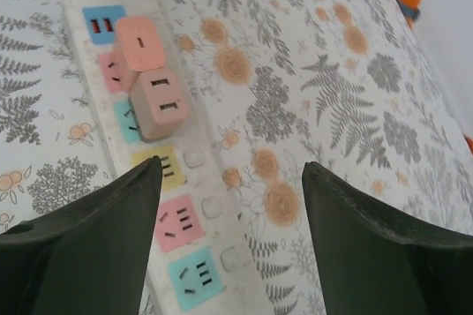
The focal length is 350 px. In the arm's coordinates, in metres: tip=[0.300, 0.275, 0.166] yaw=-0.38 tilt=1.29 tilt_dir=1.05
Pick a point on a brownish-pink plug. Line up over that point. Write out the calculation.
Brownish-pink plug: pixel (160, 102)
Spot straight below the gripper: (150, 213)
Offset right in the picture ~ -0.017 m (measured in the arm's xy plane; from this camera angle, the point appears right of the landing spot)
Offset up in the picture ~ 0.062 m
Picture right, in the arm's axes = (cos(yaw), sin(yaw)) = (cos(-0.38), sin(-0.38)) = (0.929, -0.371)
Picture up, in the arm's axes = (-sin(yaw), cos(yaw)) = (0.371, 0.929)
Move = offset right * picture right + offset up * picture up = -0.017 * (0.929, -0.371) + 0.062 * (0.371, 0.929) = (0.007, 0.064) m
Target = tip + move = (0.300, 0.275) + (0.007, 0.064) = (0.307, 0.339) m
Distance to move = sqrt(0.007**2 + 0.064**2) = 0.064 m
Already lined up (within 0.02 m)? 0.064 >= 0.02, so no
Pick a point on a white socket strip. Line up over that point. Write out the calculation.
White socket strip: pixel (224, 293)
Spot straight below the gripper: (150, 213)
Offset right in the picture ~ 0.053 m
Offset up in the picture ~ -0.058 m
Picture right, in the arm's axes = (cos(yaw), sin(yaw)) = (cos(-0.38), sin(-0.38)) = (0.929, -0.371)
Picture up, in the arm's axes = (-sin(yaw), cos(yaw)) = (0.371, 0.929)
Move = offset right * picture right + offset up * picture up = 0.053 * (0.929, -0.371) + (-0.058) * (0.371, 0.929) = (0.028, -0.074) m
Target = tip + move = (0.300, 0.275) + (0.028, -0.074) = (0.328, 0.201) m
Distance to move = sqrt(0.028**2 + (-0.074)**2) = 0.079 m
Already lined up (within 0.02 m)? 0.079 >= 0.02, so no
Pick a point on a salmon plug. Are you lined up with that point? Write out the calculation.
Salmon plug: pixel (138, 41)
Spot straight below the gripper: (150, 213)
Offset right in the picture ~ -0.035 m
Offset up in the picture ~ 0.107 m
Picture right, in the arm's axes = (cos(yaw), sin(yaw)) = (cos(-0.38), sin(-0.38)) = (0.929, -0.371)
Picture up, in the arm's axes = (-sin(yaw), cos(yaw)) = (0.371, 0.929)
Move = offset right * picture right + offset up * picture up = -0.035 * (0.929, -0.371) + 0.107 * (0.371, 0.929) = (0.007, 0.112) m
Target = tip + move = (0.300, 0.275) + (0.007, 0.112) = (0.307, 0.387) m
Distance to move = sqrt(0.007**2 + 0.112**2) = 0.112 m
Lined up (within 0.02 m)? 0.112 >= 0.02, so no
